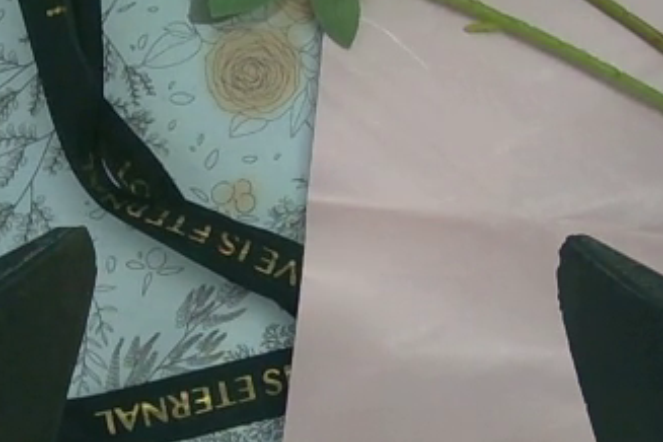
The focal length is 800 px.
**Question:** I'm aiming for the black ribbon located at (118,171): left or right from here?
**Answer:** In this image, the black ribbon located at (118,171) sits on the gripper's left.

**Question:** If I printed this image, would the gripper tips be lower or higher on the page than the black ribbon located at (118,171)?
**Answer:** The gripper tips are lower in the image.

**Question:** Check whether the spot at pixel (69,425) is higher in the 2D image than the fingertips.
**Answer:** No.

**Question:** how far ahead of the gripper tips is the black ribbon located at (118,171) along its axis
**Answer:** The approach-axis offset between the TCP and the black ribbon located at (118,171) is 109 mm.

